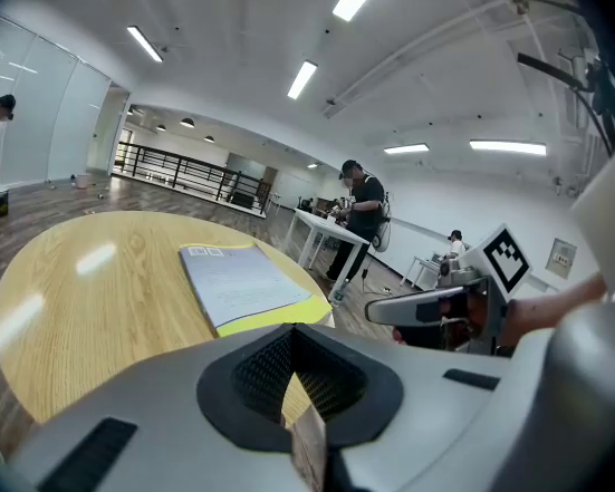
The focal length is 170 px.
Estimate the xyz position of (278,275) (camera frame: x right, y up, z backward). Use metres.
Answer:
(-0.058, -0.059, -0.334)

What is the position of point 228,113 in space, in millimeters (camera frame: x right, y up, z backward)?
(-1921, 3358, -3298)

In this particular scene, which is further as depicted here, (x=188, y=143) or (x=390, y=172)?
(x=390, y=172)

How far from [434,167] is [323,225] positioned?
467.0 cm

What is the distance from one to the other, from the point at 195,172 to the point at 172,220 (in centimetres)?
504.1

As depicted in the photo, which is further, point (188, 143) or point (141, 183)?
point (188, 143)

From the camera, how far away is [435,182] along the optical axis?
3.913 metres

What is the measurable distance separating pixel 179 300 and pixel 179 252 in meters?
0.139

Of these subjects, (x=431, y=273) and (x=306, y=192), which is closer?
(x=431, y=273)

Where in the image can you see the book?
(247, 287)

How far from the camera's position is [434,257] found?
3231 millimetres

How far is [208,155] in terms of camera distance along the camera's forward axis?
4458 mm

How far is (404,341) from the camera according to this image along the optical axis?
177 millimetres

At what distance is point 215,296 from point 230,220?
128.12 inches

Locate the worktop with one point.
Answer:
[68,296]

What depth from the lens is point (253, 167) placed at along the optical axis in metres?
4.945

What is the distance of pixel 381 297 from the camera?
2.526 m

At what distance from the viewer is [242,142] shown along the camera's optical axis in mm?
4518

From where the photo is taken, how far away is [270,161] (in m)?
4.966
